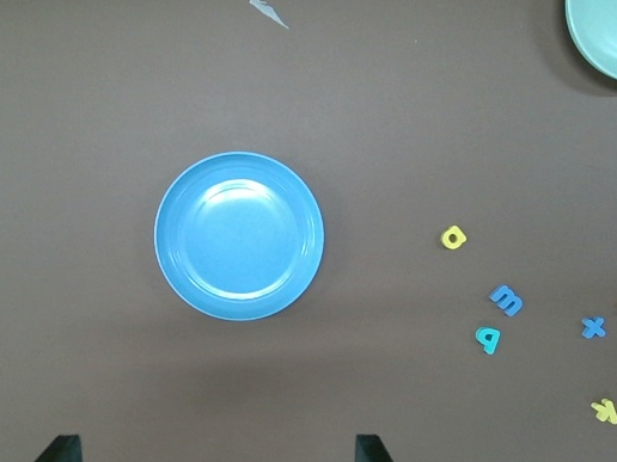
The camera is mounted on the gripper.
Measured across, the blue plate near (239, 234) comes to 19.7 cm.
The blue plate near (239, 234) appears at a camera distance of 55.8 cm.
